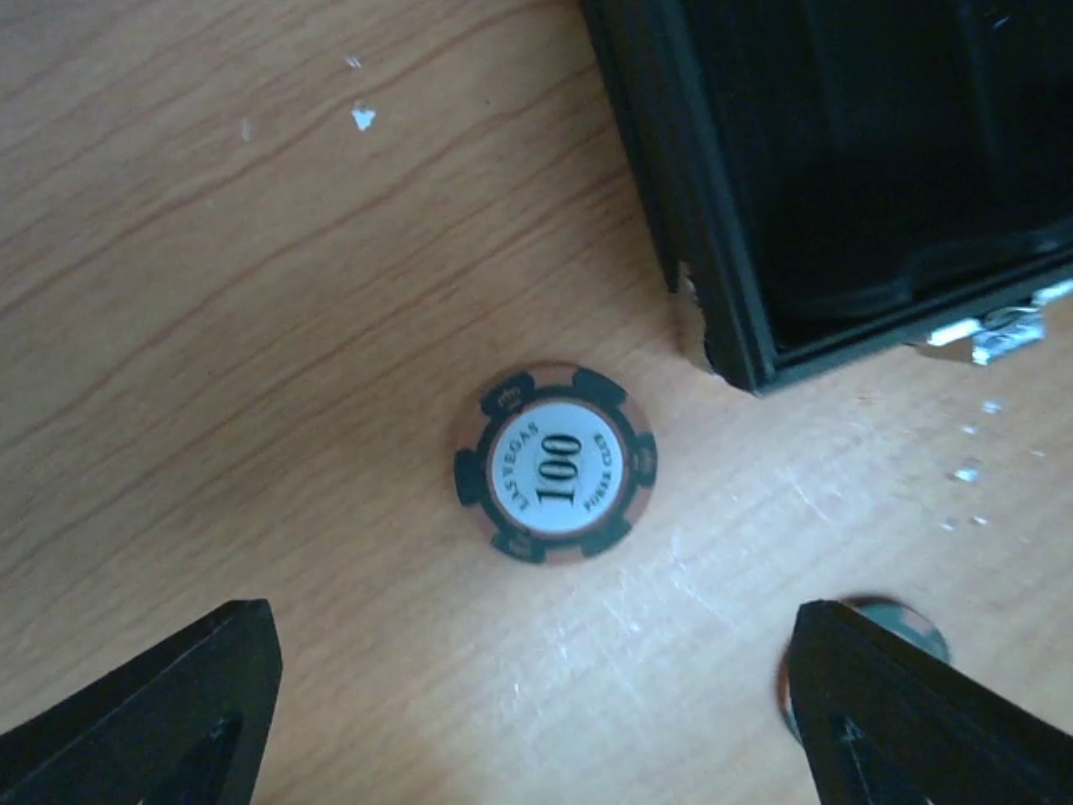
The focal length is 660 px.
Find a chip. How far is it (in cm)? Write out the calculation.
Location: (557, 445)
Edges: (455, 463), (656, 463)
Size in the image = 656 - 455 = 201 px
True size ~ 4.0 cm
Distance = focal length * true size / size in the image = 660 * 4.0 / 201 = 13.1 cm
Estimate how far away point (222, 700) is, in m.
0.08
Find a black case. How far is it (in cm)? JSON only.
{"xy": [850, 163], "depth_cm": 11.6}
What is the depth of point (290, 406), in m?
0.12
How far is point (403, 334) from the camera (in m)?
0.12
